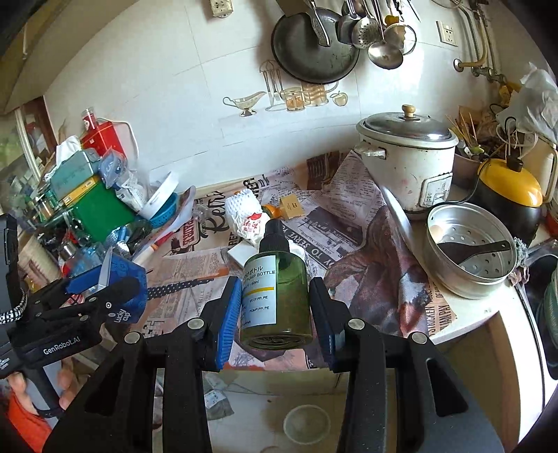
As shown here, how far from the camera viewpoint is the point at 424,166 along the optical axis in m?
0.325

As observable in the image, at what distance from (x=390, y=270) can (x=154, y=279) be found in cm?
53.0

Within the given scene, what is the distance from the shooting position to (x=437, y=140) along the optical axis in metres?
0.294

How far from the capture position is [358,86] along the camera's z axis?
487 mm

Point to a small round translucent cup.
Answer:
(307,424)

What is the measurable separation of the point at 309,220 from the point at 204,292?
297 millimetres

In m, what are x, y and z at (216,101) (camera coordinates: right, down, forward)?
(-0.168, -0.385, 0.544)

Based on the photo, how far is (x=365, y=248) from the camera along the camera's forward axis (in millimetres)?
408

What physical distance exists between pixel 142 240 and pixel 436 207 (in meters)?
0.753

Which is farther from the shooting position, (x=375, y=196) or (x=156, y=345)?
(x=375, y=196)

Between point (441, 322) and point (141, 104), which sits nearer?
point (441, 322)

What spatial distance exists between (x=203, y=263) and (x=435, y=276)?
49.5 cm

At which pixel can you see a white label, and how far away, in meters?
(261, 296), 0.100 meters

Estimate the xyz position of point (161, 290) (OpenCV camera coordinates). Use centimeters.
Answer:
(-26.3, 14.1, 44.4)

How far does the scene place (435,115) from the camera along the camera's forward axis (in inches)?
19.25

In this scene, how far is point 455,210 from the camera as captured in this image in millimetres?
351

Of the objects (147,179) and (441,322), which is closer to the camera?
(441,322)

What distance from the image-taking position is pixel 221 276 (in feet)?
1.447

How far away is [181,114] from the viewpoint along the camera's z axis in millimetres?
565
